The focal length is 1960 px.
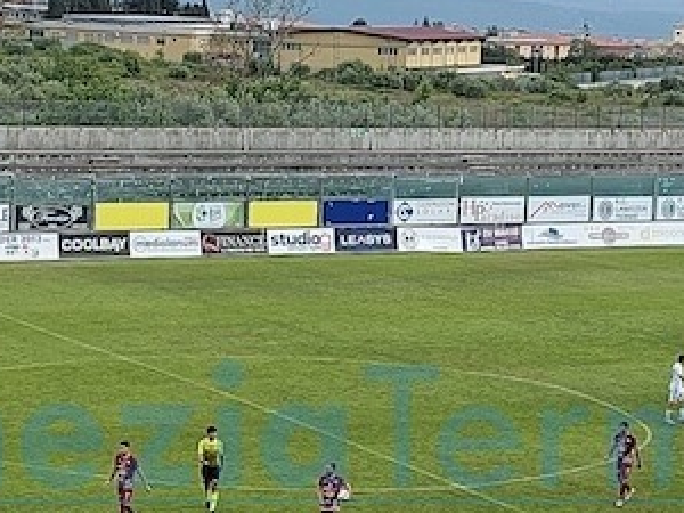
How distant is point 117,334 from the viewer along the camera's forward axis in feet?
151

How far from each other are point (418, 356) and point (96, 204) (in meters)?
18.7

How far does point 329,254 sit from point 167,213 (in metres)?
5.40

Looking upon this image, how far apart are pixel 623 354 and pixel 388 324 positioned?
634 cm

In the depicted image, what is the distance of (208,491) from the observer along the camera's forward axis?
2980 centimetres

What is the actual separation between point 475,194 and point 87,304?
1891 cm

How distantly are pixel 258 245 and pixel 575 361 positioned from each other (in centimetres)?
1959

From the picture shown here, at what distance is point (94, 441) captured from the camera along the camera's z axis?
3453 centimetres

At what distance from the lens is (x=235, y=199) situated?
61.9m

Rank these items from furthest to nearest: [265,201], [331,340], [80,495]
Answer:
[265,201]
[331,340]
[80,495]

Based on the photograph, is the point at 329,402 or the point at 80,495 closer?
the point at 80,495

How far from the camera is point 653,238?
222 feet

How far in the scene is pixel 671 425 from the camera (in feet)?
122

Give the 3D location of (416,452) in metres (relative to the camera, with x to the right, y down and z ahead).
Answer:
(1.30, 3.45, 34.44)

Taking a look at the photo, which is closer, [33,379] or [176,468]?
[176,468]

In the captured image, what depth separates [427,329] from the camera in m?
48.0

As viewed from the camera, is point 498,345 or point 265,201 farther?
point 265,201

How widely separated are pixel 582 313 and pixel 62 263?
16.4 metres

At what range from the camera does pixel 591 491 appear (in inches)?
1264

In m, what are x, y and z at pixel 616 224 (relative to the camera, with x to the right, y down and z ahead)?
(9.44, -1.10, 67.16)

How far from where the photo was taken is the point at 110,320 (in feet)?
157

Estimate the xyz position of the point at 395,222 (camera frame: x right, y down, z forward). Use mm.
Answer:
(1753, -1118, 63982)

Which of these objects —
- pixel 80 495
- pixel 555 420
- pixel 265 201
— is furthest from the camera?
pixel 265 201
